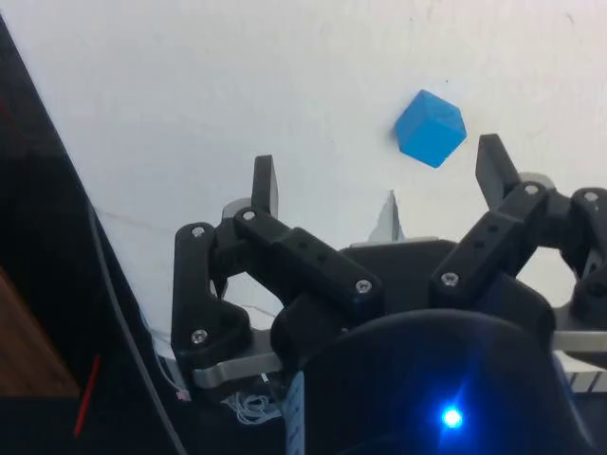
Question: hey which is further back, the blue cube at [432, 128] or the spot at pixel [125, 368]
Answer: the spot at pixel [125, 368]

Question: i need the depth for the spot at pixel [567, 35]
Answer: about 55.4 cm

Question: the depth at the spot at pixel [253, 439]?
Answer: about 109.8 cm

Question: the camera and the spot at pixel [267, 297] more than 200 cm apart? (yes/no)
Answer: no

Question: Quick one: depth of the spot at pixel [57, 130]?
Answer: about 64.8 cm

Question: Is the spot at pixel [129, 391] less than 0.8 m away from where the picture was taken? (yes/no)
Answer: no

